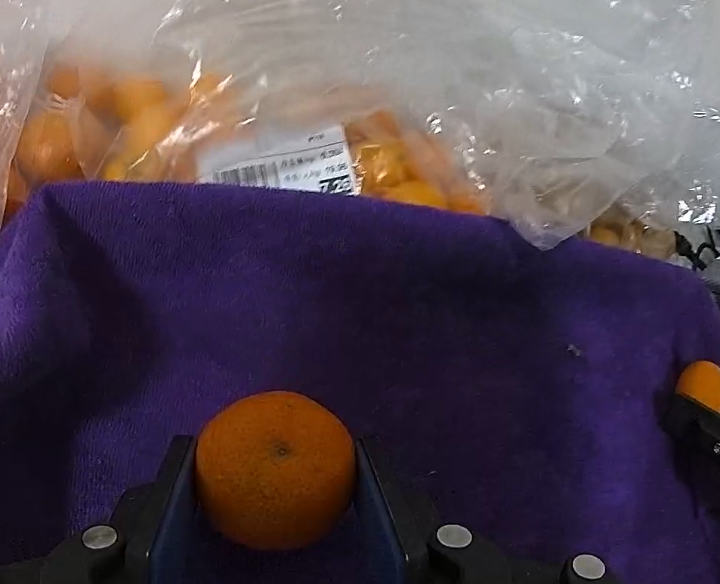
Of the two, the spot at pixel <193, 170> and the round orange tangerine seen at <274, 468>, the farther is the spot at pixel <193, 170>.
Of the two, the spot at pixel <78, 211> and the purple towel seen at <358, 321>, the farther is the purple towel seen at <358, 321>.
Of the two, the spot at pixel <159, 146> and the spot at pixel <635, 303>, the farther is the spot at pixel <635, 303>.
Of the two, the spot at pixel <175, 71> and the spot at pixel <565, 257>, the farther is the spot at pixel <565, 257>.
